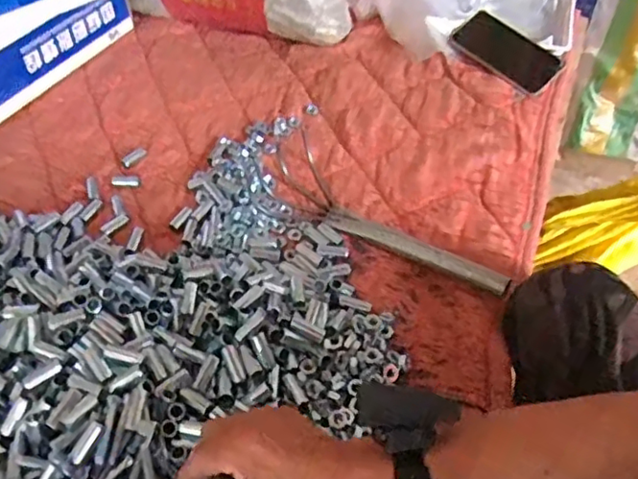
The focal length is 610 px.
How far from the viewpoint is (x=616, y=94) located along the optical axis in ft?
3.302

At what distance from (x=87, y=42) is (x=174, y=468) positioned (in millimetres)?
627

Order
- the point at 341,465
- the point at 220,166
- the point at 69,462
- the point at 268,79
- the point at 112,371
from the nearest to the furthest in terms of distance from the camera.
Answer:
1. the point at 341,465
2. the point at 69,462
3. the point at 112,371
4. the point at 220,166
5. the point at 268,79

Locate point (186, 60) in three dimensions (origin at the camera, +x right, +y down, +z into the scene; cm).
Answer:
(-19.0, -25.6, 88.3)

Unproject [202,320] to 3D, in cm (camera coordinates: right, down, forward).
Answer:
(-10.9, 7.6, 57.9)

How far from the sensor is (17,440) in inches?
19.04

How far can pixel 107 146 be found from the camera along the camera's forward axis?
775mm

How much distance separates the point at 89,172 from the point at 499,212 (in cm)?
48.9

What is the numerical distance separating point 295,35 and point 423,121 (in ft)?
0.733

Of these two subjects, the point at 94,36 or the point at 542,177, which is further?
the point at 94,36

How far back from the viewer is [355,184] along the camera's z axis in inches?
28.67

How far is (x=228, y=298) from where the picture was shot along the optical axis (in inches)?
23.28

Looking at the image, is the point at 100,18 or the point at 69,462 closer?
the point at 69,462

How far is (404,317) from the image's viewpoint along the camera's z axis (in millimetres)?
615

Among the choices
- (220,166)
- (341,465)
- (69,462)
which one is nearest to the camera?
(341,465)

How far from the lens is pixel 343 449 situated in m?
0.434

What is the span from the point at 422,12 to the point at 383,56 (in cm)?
8.0

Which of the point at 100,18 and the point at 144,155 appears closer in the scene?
the point at 144,155

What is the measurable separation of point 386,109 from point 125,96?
13.93 inches

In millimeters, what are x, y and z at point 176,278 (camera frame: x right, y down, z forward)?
(-142, 39, 611)

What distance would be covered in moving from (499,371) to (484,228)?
0.581 feet

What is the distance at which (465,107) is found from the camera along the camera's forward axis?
0.809m

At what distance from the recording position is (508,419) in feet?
1.430
